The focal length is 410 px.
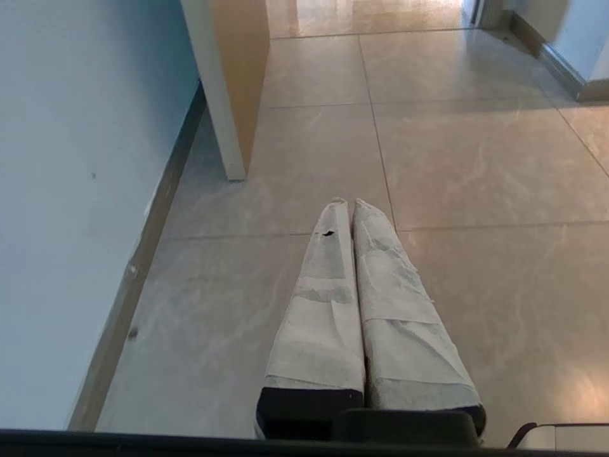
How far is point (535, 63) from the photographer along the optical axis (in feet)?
5.25

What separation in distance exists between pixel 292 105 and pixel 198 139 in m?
0.36

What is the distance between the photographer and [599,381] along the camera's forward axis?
0.74m

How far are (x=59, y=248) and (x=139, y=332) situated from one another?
26.5cm

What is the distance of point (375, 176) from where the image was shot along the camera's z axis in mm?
1183

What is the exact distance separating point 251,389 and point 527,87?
1410 millimetres

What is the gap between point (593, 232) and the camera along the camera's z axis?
0.99 metres

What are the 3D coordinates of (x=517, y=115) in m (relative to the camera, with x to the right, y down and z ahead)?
(0.709, -0.376, 1.364)

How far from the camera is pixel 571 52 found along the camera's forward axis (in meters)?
1.44

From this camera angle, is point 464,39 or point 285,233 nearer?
point 285,233

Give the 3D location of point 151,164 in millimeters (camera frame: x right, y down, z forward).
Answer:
(-392, -164, 1064)

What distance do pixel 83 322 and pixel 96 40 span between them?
0.55 meters

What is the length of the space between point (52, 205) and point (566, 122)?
56.84 inches

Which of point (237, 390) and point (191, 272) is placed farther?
point (191, 272)

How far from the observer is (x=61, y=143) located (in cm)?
70.3

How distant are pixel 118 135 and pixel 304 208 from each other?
1.561 feet

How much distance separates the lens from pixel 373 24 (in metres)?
1.97

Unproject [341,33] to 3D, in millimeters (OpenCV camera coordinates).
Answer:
(169, -897, 1907)

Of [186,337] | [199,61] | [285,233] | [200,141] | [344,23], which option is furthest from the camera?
[344,23]

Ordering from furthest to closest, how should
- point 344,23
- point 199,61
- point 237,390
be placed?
point 344,23
point 199,61
point 237,390

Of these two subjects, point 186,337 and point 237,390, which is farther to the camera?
point 186,337

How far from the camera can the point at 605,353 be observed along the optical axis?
774 mm

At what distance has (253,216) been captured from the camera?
1.10m
